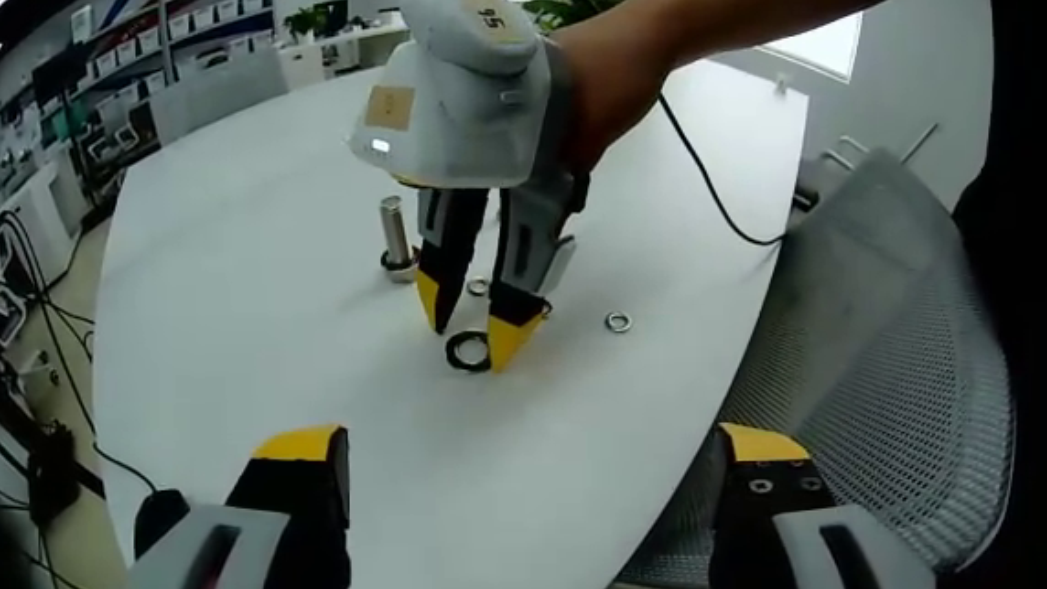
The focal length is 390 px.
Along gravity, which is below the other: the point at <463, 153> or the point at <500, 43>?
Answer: The point at <463, 153>.
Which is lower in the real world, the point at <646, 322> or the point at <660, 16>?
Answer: The point at <646, 322>.
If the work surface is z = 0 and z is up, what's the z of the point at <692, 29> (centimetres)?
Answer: Approximately 19.9 cm.
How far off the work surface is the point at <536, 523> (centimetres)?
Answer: Approximately 0.0 cm.
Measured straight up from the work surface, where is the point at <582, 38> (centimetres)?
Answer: Approximately 18.6 cm.
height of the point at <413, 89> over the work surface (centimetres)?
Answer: Approximately 17.4 cm.
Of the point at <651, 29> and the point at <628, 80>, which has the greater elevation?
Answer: The point at <651, 29>.
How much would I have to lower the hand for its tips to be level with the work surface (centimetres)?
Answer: Approximately 8.6 cm.
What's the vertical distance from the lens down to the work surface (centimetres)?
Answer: Approximately 20.4 cm.
